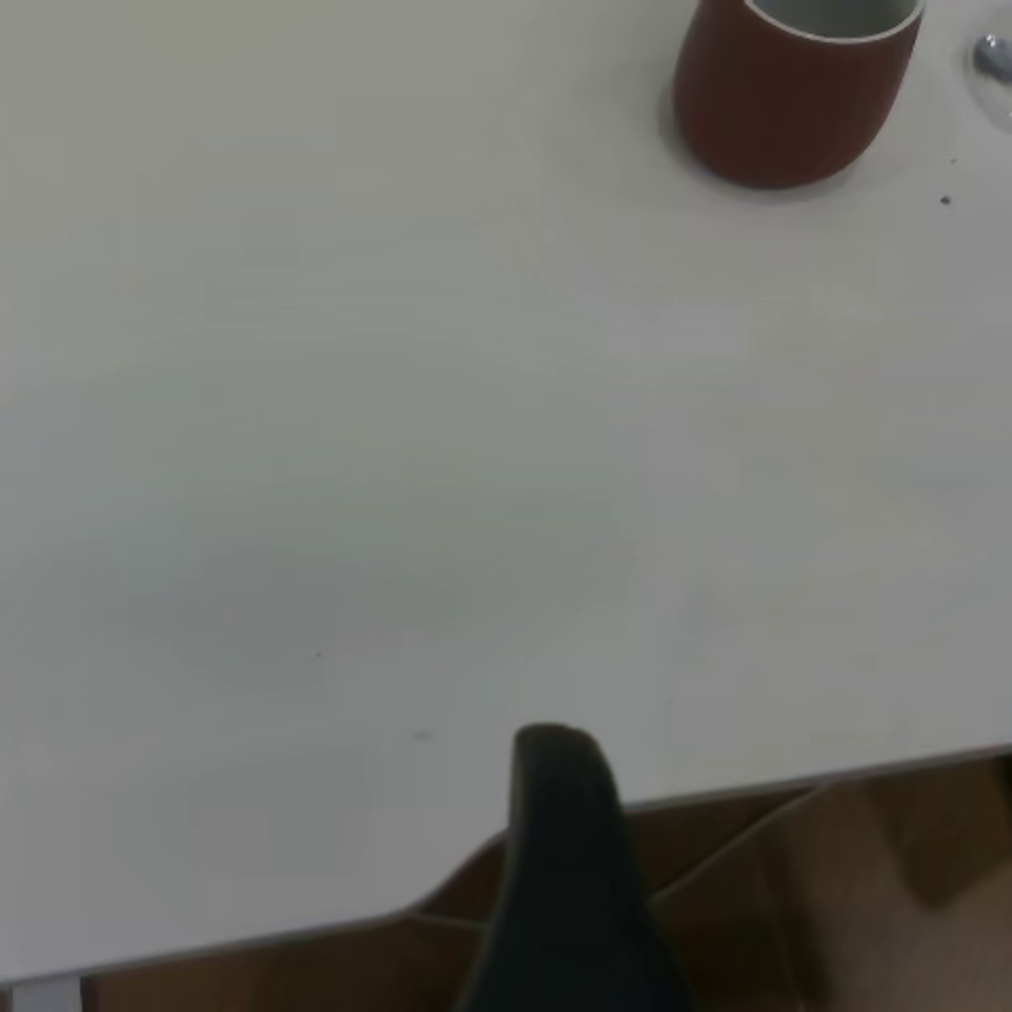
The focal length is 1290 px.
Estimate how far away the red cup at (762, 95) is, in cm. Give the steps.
Actual span ~ 9.1 cm
Endpoints: (671, 95), (897, 95)
Span in pixels = 897 - 671 = 226 px
Distance from the camera = focal length * actual span / span in pixels = 1290 * 9.1 / 226 = 51.9 cm
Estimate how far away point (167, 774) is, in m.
0.456
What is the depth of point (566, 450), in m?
0.514
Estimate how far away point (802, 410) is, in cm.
52.4
